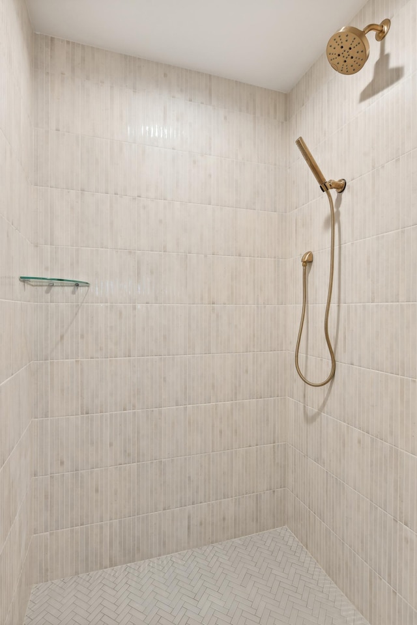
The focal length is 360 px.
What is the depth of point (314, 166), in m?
1.550
